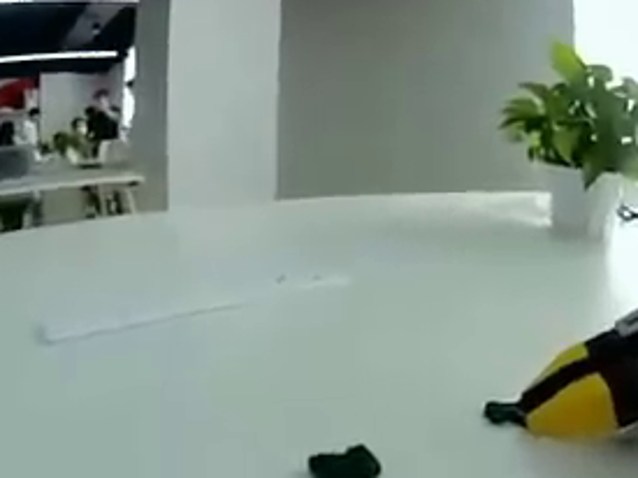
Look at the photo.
### Please report how much more distance separates the camera from point column 390, row 423 than from point column 632, row 384. Roughly is fine.
about 5 centimetres

### How far away from the viewer does point column 300, row 107 sit? Roughly is fine.
about 360 centimetres

### Say whether point column 495, row 126 is located less than 100 centimetres from the camera that shot this. (Y/N)
N

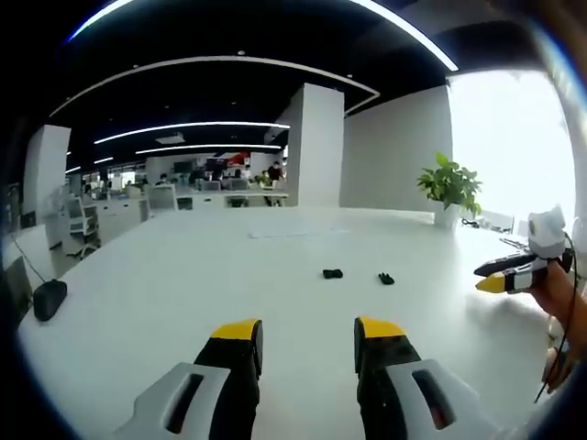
### Please report how much more distance separates the camera from point column 163, row 234 than from point column 271, row 366. Roughly is fine.
about 33 centimetres

### How far away from the viewer does point column 396, row 360 sit? Roughly is fine.
about 6 centimetres

### Say whether point column 154, row 271 is located less than 11 centimetres from the camera that shot this. (Y/N)
N

